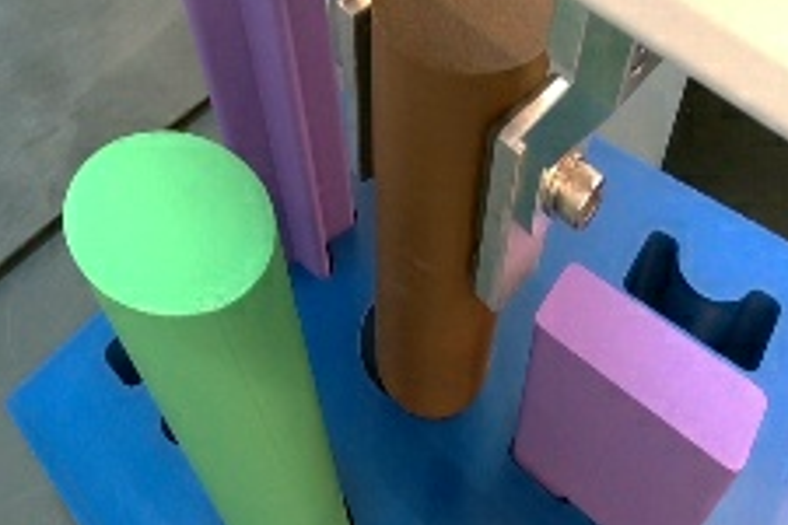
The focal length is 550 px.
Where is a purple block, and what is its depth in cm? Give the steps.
Location: (625, 418)
Endpoints: (566, 495), (677, 334)
Size in pixels = √((677 − 566)² + (495 − 334)²) = 196 px
Actual size ≈ 5.1 cm
Depth = focal length × actual size ÷ size in pixels = 550 × 5.1 ÷ 196 = 14.3 cm
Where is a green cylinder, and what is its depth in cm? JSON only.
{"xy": [176, 239], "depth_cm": 8.8}
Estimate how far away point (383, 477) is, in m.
0.18
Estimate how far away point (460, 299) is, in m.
0.15
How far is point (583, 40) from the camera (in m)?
0.09
